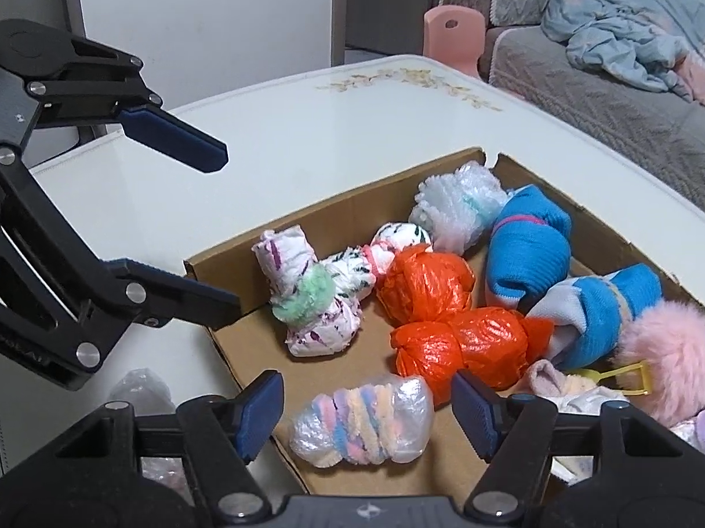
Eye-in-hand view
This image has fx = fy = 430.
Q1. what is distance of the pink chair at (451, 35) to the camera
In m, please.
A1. Approximately 1.024m

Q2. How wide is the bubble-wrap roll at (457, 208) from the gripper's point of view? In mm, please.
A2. Approximately 47mm

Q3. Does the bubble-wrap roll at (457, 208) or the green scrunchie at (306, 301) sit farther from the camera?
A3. The bubble-wrap roll

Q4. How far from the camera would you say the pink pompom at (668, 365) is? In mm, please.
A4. Approximately 173mm

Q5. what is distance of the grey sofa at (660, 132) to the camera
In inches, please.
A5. Approximately 33.3in

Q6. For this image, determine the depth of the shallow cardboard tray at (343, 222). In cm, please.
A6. Approximately 25.2cm

